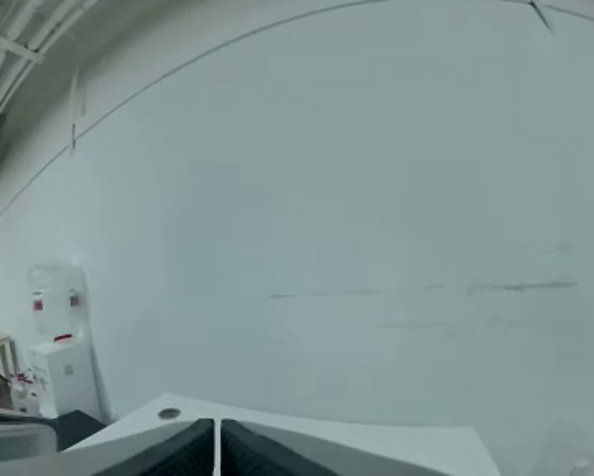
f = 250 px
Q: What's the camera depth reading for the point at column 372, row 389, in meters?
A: 0.716 m
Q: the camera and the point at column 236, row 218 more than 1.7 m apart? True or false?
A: false
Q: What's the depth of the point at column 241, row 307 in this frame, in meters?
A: 0.845 m
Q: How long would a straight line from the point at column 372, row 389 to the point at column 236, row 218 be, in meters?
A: 0.736 m
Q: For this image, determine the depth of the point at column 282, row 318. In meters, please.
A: 0.811 m
